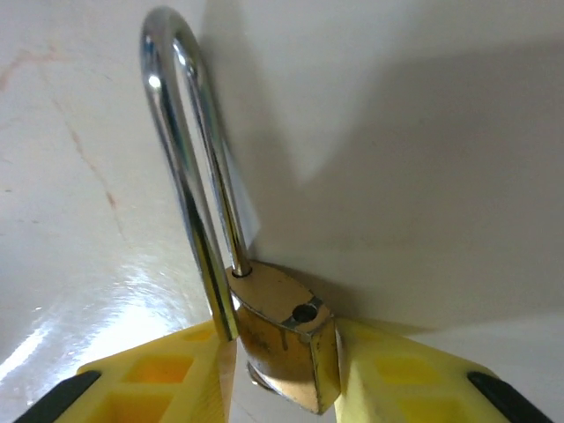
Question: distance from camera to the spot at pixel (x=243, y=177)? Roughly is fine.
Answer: Approximately 73 millimeters.

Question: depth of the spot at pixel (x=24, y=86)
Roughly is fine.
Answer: It's roughly 76 millimeters from the lens.

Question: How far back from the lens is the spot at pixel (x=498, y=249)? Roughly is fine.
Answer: Around 66 millimeters.

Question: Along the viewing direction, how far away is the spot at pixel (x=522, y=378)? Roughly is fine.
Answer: Depth: 82 millimeters.

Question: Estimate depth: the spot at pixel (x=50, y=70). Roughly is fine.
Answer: Looks like 72 millimeters.

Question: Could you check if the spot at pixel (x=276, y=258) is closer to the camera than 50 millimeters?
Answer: no

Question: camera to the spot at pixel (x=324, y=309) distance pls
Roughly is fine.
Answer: Estimated at 76 millimeters.

